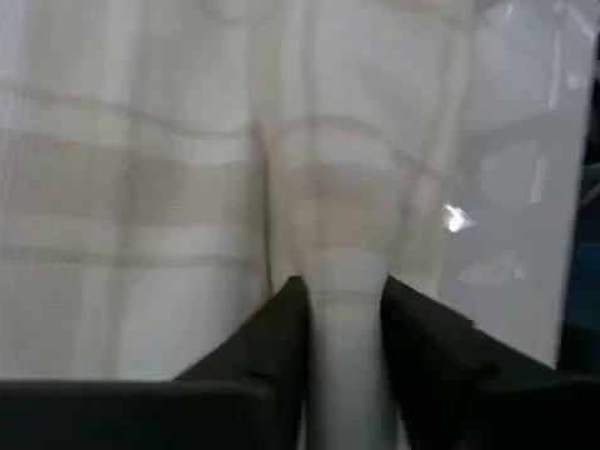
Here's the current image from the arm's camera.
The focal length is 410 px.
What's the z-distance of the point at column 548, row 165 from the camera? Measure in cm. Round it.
about 23 centimeters
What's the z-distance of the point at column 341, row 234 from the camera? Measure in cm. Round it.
about 11 centimeters
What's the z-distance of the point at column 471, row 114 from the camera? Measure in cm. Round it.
about 20 centimeters
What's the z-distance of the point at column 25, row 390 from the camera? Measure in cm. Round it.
about 4 centimeters
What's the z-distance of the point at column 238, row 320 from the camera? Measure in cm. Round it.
about 13 centimeters
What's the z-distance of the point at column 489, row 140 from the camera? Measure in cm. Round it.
about 20 centimeters
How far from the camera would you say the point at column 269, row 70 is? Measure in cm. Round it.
about 14 centimeters
